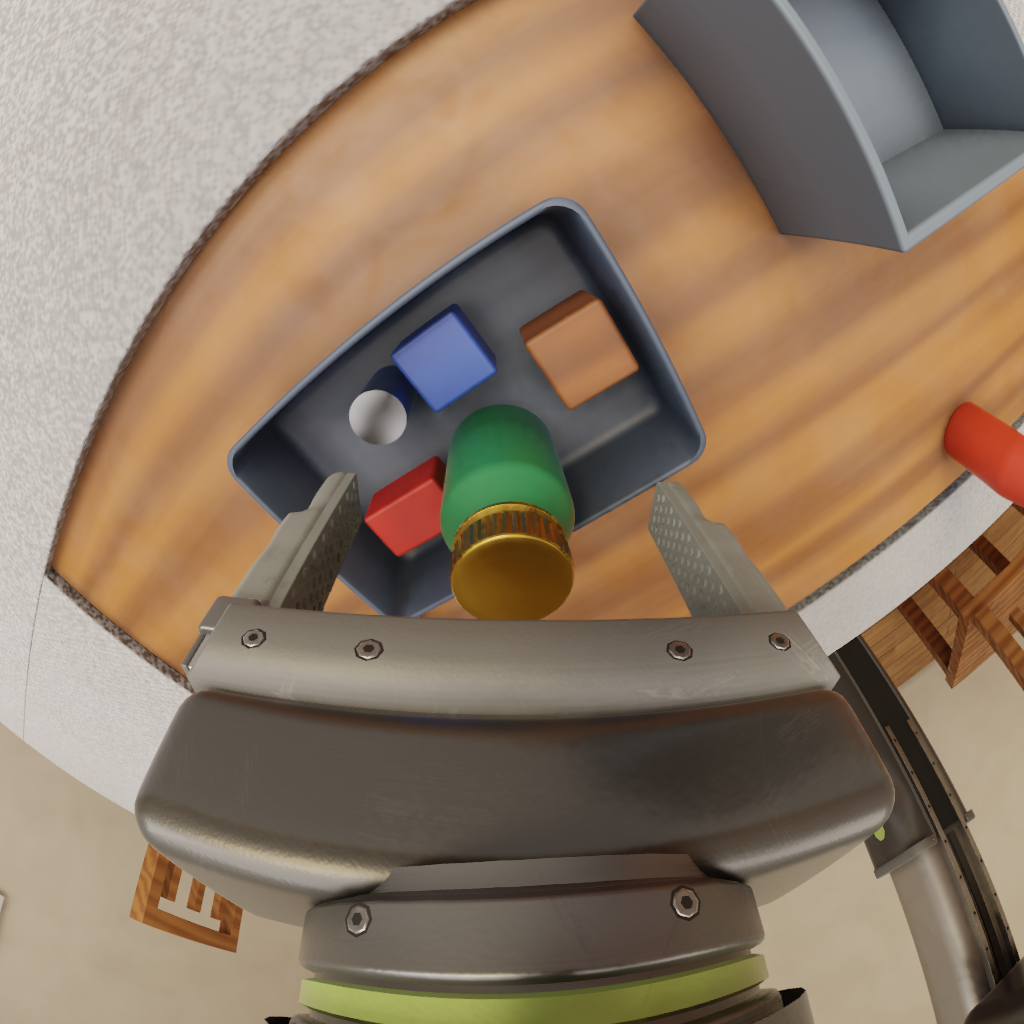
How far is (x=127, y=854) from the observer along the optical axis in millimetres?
1385

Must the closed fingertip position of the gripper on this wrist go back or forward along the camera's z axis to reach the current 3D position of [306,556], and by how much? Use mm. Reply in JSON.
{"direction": "back", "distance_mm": 52}

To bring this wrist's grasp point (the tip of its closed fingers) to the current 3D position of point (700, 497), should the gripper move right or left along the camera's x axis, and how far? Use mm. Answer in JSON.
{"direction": "right", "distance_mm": 104}

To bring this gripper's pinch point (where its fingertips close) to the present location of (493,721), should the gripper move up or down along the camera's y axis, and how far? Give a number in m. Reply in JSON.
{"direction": "down", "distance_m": 0.033}

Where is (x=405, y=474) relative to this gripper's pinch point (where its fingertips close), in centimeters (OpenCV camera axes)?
(-4.8, -1.4, 5.1)

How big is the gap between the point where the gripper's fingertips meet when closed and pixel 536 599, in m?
0.039

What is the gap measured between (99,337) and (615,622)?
0.255 metres

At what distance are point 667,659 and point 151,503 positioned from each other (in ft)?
0.932

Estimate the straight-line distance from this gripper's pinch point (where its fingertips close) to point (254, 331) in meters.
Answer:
0.138

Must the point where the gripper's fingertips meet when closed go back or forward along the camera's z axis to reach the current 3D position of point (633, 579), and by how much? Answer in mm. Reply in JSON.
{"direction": "forward", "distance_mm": 105}

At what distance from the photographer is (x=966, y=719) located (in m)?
1.471

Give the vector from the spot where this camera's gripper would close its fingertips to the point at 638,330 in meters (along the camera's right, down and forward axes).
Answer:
(0.047, -0.061, -0.009)

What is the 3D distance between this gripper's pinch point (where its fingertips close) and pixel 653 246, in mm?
124

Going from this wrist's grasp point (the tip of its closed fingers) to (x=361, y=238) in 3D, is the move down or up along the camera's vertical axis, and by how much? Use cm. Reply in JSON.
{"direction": "up", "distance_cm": 10.7}

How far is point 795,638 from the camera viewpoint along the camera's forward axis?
0.073m

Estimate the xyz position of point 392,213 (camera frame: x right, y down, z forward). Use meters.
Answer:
(-0.048, -0.119, 0.156)

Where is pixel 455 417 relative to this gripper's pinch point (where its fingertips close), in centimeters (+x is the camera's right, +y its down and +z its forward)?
(-2.4, -3.8, 4.1)

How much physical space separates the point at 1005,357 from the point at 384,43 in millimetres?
421

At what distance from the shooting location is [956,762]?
137.8 cm

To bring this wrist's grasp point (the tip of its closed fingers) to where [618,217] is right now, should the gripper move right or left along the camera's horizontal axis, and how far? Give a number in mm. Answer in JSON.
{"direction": "right", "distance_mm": 45}
